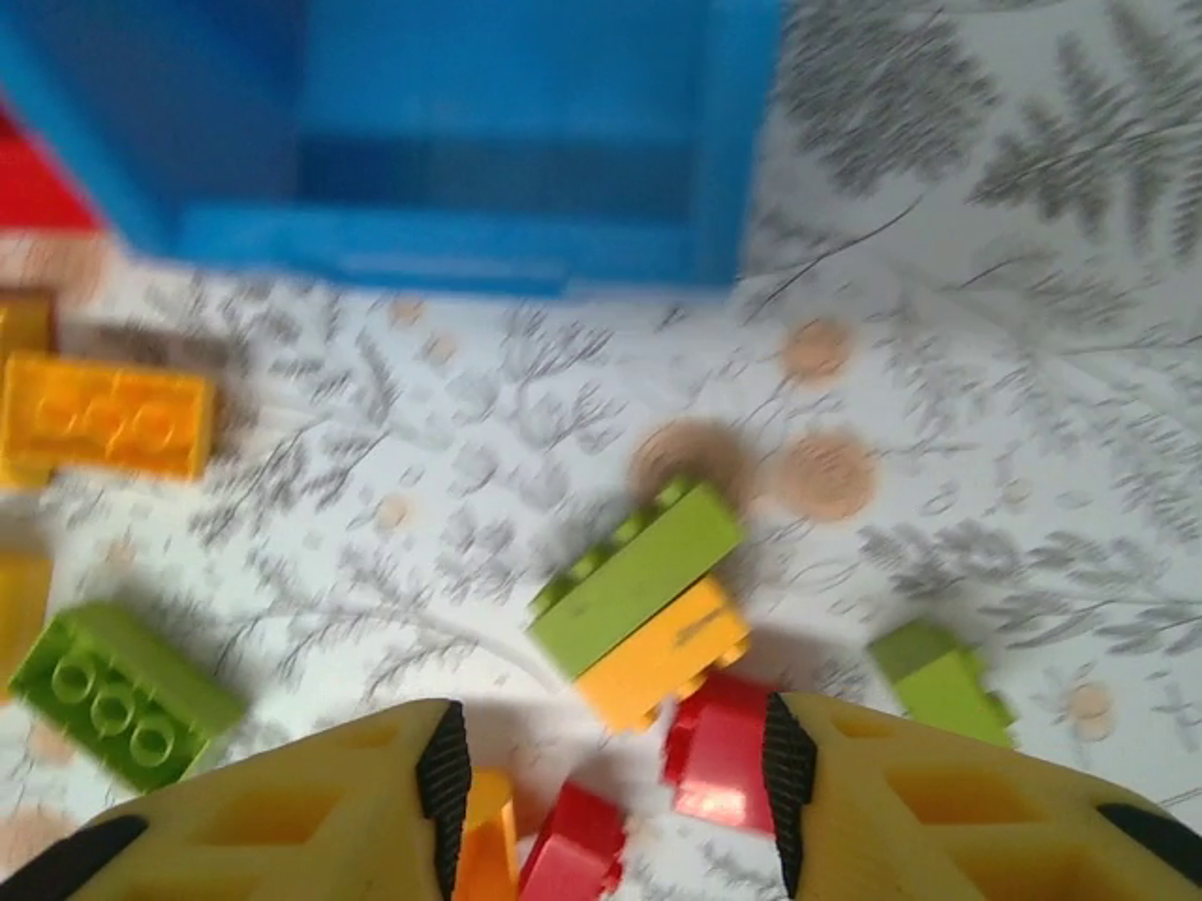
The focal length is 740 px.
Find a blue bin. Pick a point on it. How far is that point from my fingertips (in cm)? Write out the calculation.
Where the fingertips would meet: pixel (615, 729), depth ≈ 9.3 cm
Blue bin: pixel (553, 149), depth ≈ 22.6 cm
Ahead = object depth - fingertip depth = 22.6 - 9.3 = 13.3 cm
Right of the fingertips ≈ -1.8 cm
Down from the fingertips ≈ -12.8 cm
Total distance = sqrt(ahead^2 + right^2 + down^2) = sqrt(13.3^2 + (-1.8)^2 + (-12.8)^2) = 18.5 cm
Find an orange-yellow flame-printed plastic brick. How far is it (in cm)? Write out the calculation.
Position in the image: (72, 412)
Opposite edges: (102, 466), (111, 365)
Apparent span = sqrt((111 - 102)^2 + (466 - 365)^2) = 101 px
True span ≈ 3.1 cm
Distance from the camera = focal length * true span / apparent span = 740 * 3.1 / 101 = 22.7 cm
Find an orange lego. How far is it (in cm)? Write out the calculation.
Position in the image: (699, 633)
Opposite edges: (597, 713), (733, 607)
Apparent span = sqrt((733 - 597)^2 + (713 - 607)^2) = 172 px
True span ≈ 4.8 cm
Distance from the camera = focal length * true span / apparent span = 740 * 4.8 / 172 = 20.7 cm
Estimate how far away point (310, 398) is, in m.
0.238
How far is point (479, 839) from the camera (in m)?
0.217
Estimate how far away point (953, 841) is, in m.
0.058
